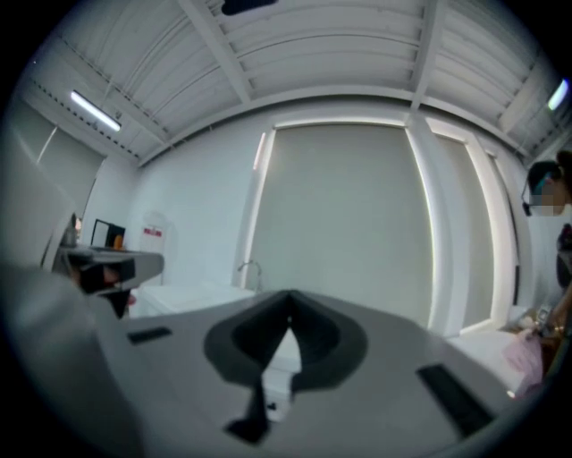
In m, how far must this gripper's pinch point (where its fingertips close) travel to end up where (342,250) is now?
0.941

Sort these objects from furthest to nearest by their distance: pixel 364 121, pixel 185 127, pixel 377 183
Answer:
pixel 185 127, pixel 364 121, pixel 377 183

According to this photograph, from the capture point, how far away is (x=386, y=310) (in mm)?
749

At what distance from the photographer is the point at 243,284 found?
3.382 ft

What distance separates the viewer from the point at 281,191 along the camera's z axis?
1.208 meters

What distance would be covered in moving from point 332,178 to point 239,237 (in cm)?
91.8

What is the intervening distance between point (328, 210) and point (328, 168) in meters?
0.413

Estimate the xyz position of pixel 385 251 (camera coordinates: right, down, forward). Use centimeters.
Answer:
(70.9, 20.4, 86.2)

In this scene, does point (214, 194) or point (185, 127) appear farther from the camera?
point (185, 127)

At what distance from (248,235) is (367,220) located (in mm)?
978

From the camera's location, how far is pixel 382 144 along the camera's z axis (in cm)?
107.9

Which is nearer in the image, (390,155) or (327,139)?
(390,155)

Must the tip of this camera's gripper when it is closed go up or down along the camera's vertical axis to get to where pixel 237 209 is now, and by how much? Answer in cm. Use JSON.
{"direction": "up", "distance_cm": 17.2}

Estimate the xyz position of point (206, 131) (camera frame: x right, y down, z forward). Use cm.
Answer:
(-130.5, -145.2, 164.0)

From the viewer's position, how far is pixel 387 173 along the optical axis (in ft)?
3.287

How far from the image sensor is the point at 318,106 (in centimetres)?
118.4

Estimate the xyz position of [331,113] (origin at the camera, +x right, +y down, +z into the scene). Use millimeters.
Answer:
(451, -1216, 1188)

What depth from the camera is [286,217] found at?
112.9 cm

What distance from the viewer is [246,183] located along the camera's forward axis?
109.7cm

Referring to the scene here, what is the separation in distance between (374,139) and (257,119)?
134.1cm

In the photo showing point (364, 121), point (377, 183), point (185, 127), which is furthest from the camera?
point (185, 127)

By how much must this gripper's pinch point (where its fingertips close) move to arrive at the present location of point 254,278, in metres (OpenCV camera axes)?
(-0.286, 0.394, 0.935)

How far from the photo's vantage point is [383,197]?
3.159 feet

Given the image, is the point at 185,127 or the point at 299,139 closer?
the point at 299,139

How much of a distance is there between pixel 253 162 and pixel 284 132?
64.5 cm

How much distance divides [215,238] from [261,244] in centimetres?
38.7

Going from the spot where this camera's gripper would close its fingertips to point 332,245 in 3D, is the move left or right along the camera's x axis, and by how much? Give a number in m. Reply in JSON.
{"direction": "right", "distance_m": 0.330}
